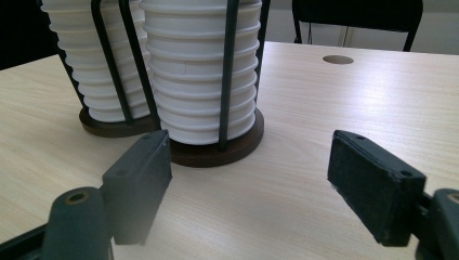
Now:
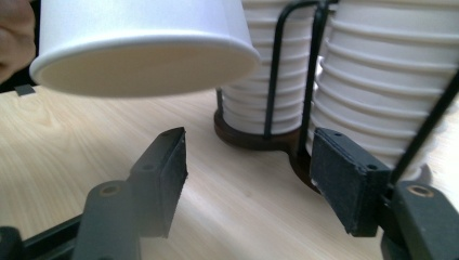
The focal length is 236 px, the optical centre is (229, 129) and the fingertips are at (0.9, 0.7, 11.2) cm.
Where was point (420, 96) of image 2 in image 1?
[212, 61]
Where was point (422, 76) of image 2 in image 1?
[206, 43]
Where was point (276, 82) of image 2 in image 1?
[117, 69]
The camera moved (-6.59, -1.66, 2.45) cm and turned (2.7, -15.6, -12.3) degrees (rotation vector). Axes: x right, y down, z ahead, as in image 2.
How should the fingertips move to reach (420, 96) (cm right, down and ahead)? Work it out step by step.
Match in image 1: (212, 61)
Lens distortion: small
Corrected for the turn = (212, 61) rotated by (-2.7, 15.6, 12.3) degrees = (290, 76)
Parallax in x = 290 - 420 = -130 px
Pixels from centre = 290 - 229 = 61 px
Depth = (focal length * move right - pixels from centre * move ahead) / parallax = (236 * (-6.59) - 61 * 2.45) / (-130) = (-1555.24 - 149.45) / (-130) = -1704.69 / (-130) = 13.1 cm
Right of the camera = (x - centre x) * depth / focal length = (420 - 229) * 13.1 / 236 = 10.6 cm
Down from the camera = (y - centre y) * depth / focal length = (96 - 129) * 13.1 / 236 = -1.8 cm
From the fingertips = (right, down, depth) - fingertips = (10.6, -1.8, 13.1) - (0.9, 0.7, 11.2) = (9.7, -2.5, 1.9) cm
Between the fingers? no
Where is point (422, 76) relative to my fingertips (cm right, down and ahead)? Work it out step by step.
Match in image 1: (206, 43)
Lens distortion: small
Corrected for the turn = (206, 43) rotated by (-2.7, 15.6, 12.3) degrees = (288, 58)
Parallax in x = 288 - 422 = -134 px
Pixels from centre = 288 - 229 = 59 px
Depth = (focal length * move right - pixels from centre * move ahead) / parallax = (236 * (-6.59) - 59 * 2.45) / (-134) = (-1555.24 - 144.55) / (-134) = -1699.79 / (-134) = 12.7 cm
Right of the camera = (x - centre x) * depth / focal length = (422 - 229) * 12.7 / 236 = 10.4 cm
Down from the camera = (y - centre y) * depth / focal length = (76 - 129) * 12.7 / 236 = -2.9 cm
From the fingertips = (right, down, depth) - fingertips = (10.4, -2.9, 12.7) - (0.9, 0.7, 11.2) = (9.5, -3.6, 1.5) cm
Between the fingers? no
